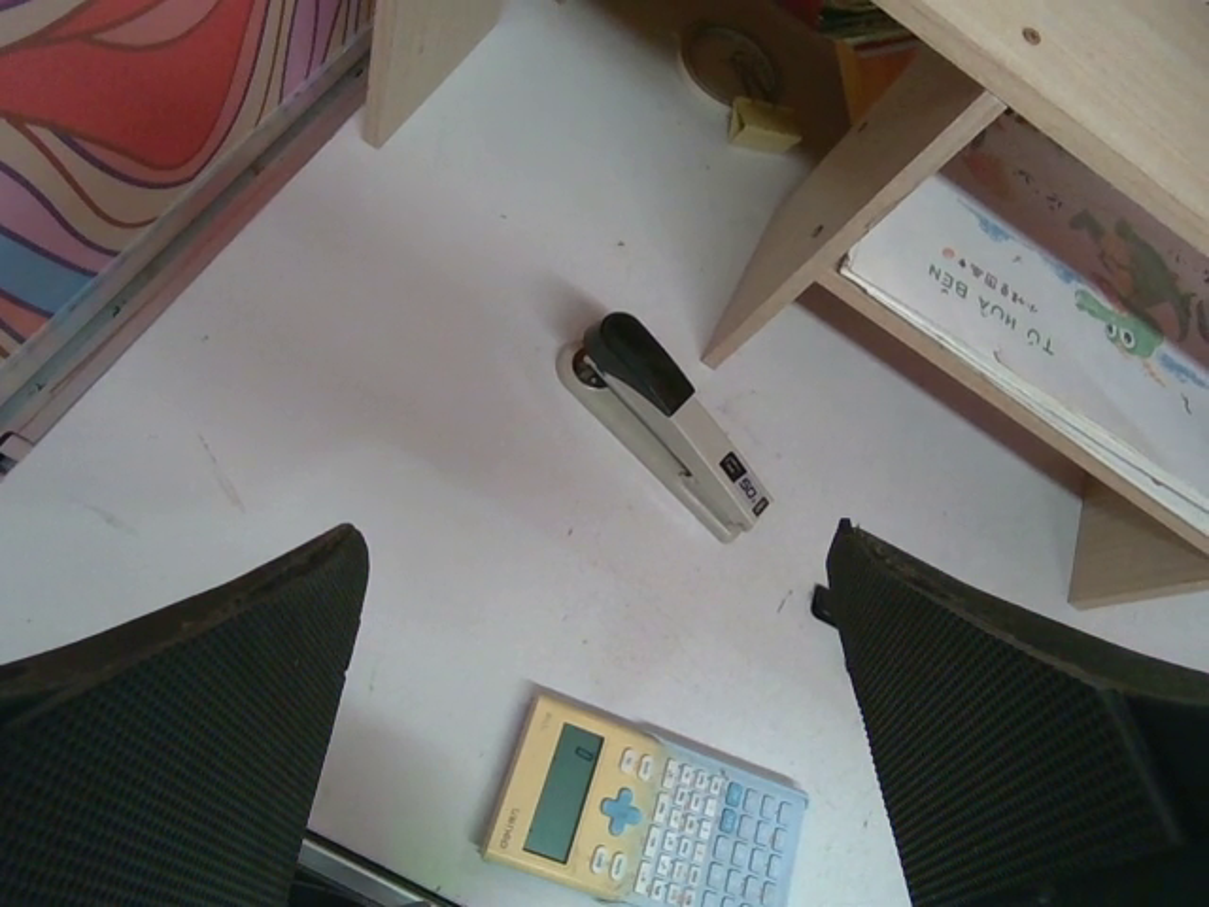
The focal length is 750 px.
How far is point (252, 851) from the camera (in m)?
0.10
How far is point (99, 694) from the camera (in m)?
0.07
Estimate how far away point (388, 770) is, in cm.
34.7
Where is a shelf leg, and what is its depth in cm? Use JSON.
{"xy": [934, 112], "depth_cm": 32.3}
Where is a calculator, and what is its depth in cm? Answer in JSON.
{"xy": [624, 813], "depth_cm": 36.1}
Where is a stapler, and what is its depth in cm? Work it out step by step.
Position in the image: (618, 373)
Edges: (584, 335), (761, 513)
Size in pixels = √((761 − 584)² + (513 − 335)²) = 251 px
True size ≈ 14.3 cm
Distance from the camera = focal length × true size / size in pixels = 750 × 14.3 / 251 = 42.7 cm
